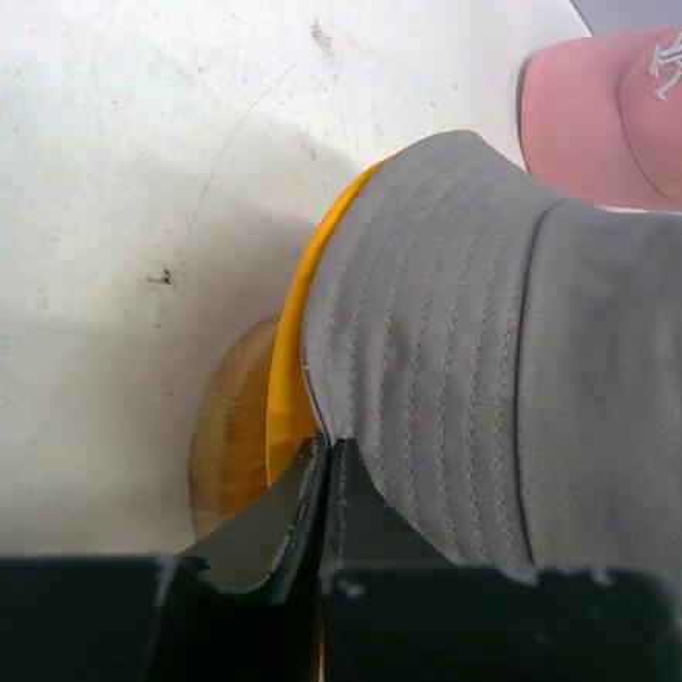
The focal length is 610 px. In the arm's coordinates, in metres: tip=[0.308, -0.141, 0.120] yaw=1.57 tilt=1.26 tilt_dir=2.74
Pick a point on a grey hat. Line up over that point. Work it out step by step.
Grey hat: at (569, 382)
Going straight down, the gripper lands at: (117, 458)
Offset right in the image ≈ 0.024 m
Offset up in the image ≈ 0.015 m
Image right, in the arm's axes = (cos(yaw), sin(yaw)) = (cos(1.57), sin(1.57)) = (0.001, 1.000)
Image up, in the arm's axes = (-sin(yaw), cos(yaw)) = (-1.000, 0.001)
Move = offset right · image right + offset up · image up = 0.024 · (0.001, 1.000) + 0.015 · (-1.000, 0.001) = (-0.015, 0.024) m
New position = tip + move = (0.308, -0.141) + (-0.015, 0.024) = (0.293, -0.117) m
Length of the move = √((-0.015)² + 0.024²) = 0.028 m
Lined up already (within 0.02 m)? 0.028 ≥ 0.02, so no
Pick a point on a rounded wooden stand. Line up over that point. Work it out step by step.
Rounded wooden stand: at (229, 433)
Going straight down, the gripper lands at: (117, 458)
Offset right in the image ≈ 0.031 m
Offset up in the image ≈ 0.010 m
Image right, in the arm's axes = (cos(yaw), sin(yaw)) = (cos(1.57), sin(1.57)) = (0.001, 1.000)
Image up, in the arm's axes = (-sin(yaw), cos(yaw)) = (-1.000, 0.001)
Move = offset right · image right + offset up · image up = 0.031 · (0.001, 1.000) + 0.010 · (-1.000, 0.001) = (-0.010, 0.031) m
New position = tip + move = (0.308, -0.141) + (-0.010, 0.031) = (0.298, -0.110) m
Length of the move = √((-0.010)² + 0.031²) = 0.033 m
Lined up already (within 0.02 m)? 0.033 ≥ 0.02, so no
